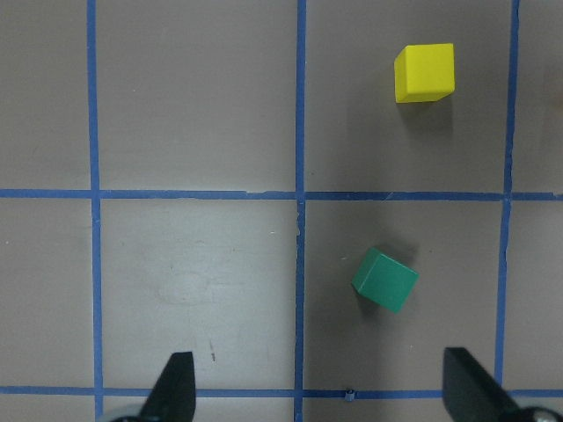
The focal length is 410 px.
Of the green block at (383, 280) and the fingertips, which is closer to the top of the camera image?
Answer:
the green block at (383, 280)
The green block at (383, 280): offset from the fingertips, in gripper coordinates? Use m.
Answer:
0.091 meters right, 0.045 meters down and 0.267 meters forward
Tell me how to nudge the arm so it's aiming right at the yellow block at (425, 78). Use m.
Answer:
0.130 meters right and 0.165 meters up
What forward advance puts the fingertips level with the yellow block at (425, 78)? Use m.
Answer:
0.279 meters
